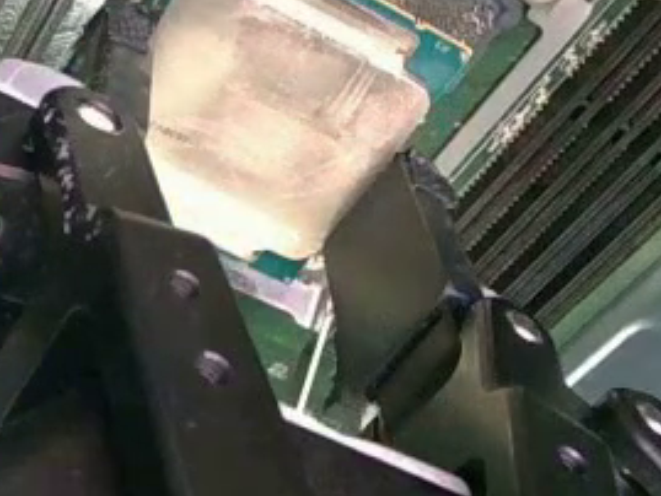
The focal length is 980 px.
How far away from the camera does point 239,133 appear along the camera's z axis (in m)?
0.147

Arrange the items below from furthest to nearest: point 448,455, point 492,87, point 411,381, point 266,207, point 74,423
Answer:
point 492,87 > point 266,207 > point 411,381 > point 448,455 > point 74,423

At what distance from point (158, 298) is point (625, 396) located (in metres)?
0.066

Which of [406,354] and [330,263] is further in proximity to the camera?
[330,263]

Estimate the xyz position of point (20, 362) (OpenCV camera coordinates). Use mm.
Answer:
(-31, 12, 95)

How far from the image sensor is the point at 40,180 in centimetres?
10.5

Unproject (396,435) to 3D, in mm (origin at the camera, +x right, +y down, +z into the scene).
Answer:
(8, 23, 123)

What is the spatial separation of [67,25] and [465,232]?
9.1 centimetres

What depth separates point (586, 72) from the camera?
188 millimetres

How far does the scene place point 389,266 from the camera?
5.65 inches

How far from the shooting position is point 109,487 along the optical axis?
71 millimetres

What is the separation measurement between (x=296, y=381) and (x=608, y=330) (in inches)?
2.77

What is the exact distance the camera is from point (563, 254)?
0.213m

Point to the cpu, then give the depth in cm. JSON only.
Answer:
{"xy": [273, 106], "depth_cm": 14.5}

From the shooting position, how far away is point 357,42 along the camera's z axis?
0.142 metres

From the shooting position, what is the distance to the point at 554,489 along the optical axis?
0.094 metres

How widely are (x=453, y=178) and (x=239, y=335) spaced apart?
12.1 centimetres

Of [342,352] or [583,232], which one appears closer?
[342,352]
